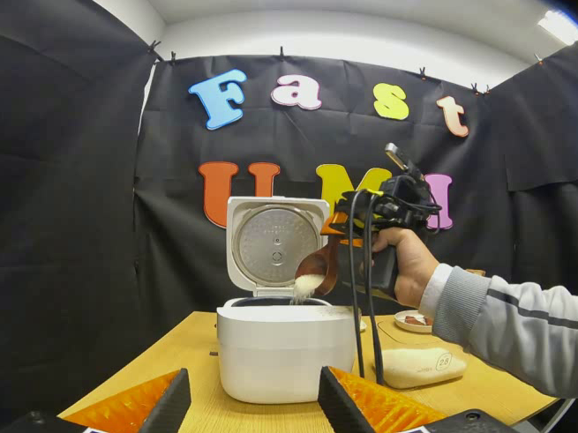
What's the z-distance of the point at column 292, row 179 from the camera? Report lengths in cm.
117.0
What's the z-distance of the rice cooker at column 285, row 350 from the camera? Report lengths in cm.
35.1
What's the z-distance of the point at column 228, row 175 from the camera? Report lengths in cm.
113.4
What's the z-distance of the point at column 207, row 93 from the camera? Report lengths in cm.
116.9
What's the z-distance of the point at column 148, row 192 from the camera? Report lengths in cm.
105.1
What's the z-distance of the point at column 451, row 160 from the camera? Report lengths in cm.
127.2
